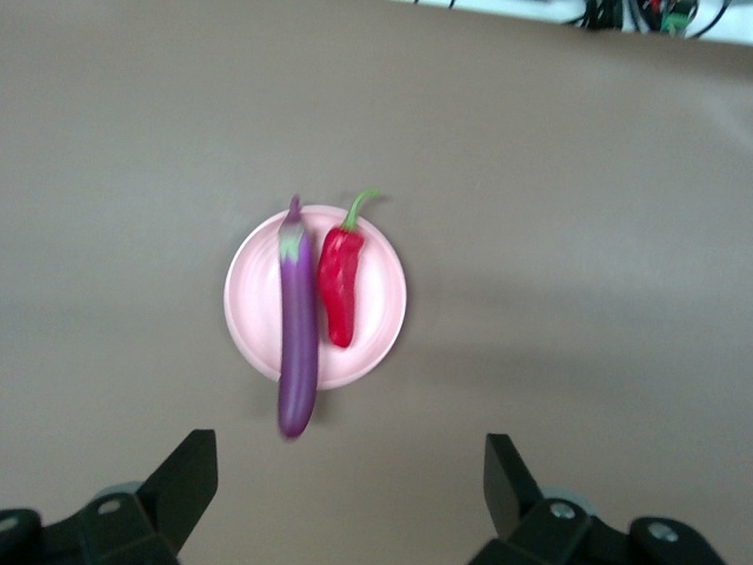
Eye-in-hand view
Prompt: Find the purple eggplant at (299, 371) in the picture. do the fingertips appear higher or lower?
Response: lower

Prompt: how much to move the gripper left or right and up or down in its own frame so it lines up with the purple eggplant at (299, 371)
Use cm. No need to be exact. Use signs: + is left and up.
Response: [7, -5]

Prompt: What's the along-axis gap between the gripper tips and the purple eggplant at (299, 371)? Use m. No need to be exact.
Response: 0.30

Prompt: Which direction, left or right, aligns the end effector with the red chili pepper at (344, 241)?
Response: left

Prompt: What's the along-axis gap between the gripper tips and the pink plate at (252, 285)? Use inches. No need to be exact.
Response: 14

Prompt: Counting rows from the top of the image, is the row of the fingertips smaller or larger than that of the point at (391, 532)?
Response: smaller

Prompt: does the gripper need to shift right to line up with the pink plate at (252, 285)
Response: no

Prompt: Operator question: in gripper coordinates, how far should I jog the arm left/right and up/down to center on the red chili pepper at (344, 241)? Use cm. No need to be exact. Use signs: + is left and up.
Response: [3, 8]

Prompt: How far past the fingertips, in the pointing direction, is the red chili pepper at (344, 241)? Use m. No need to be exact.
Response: 0.32

